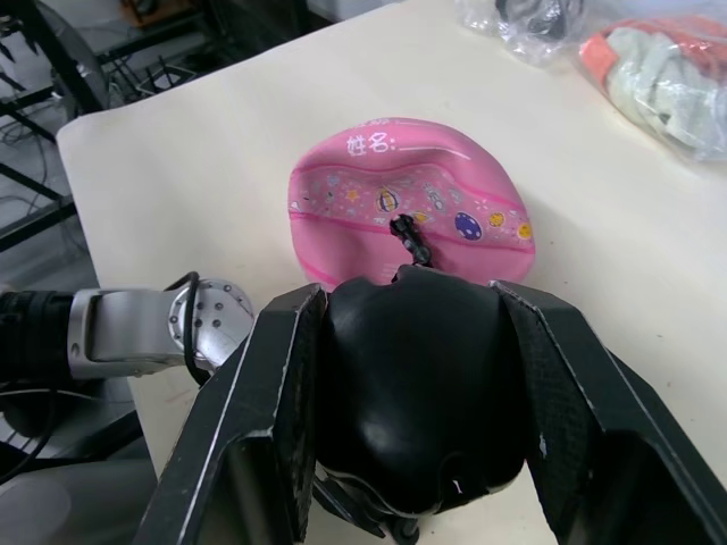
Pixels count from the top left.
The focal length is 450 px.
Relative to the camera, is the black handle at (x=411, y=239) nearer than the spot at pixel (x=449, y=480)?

no

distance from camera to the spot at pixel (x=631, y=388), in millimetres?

Maybe 60mm.

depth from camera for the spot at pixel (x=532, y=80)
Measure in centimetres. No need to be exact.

57cm, roughly.

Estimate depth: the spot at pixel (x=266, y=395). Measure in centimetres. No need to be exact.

Maybe 6cm.

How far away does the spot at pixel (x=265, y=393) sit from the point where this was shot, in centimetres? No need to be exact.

Somewhere near 6cm.

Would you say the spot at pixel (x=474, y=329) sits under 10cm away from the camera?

yes

